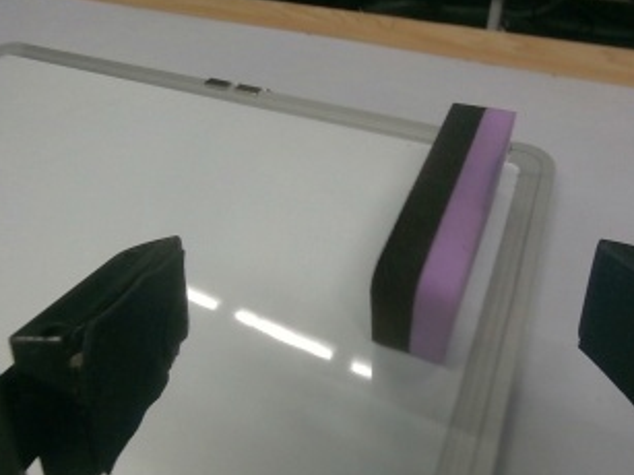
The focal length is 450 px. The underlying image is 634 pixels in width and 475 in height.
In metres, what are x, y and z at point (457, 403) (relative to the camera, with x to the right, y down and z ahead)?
(0.052, 0.061, 0.162)

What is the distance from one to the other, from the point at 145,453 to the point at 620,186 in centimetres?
25.8

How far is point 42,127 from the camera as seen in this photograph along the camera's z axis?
310 mm

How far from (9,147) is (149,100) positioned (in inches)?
3.66

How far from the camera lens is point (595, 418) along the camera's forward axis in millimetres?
160

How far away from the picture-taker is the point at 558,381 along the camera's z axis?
0.559 feet

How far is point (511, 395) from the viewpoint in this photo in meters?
0.169

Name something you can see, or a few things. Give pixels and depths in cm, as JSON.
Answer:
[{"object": "eraser", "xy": [445, 228], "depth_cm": 15.1}]

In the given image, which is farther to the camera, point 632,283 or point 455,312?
point 455,312

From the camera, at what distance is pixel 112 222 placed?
24.2cm

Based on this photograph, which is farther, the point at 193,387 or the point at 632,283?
the point at 193,387

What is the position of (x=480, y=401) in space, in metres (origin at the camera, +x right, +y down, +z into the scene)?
(0.060, 0.060, 0.162)

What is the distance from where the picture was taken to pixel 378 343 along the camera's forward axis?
0.180 m

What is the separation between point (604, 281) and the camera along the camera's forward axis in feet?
0.261

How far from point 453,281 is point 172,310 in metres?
0.097

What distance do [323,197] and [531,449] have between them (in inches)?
5.79

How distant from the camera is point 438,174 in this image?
0.168 meters

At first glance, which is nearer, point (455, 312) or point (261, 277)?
point (455, 312)
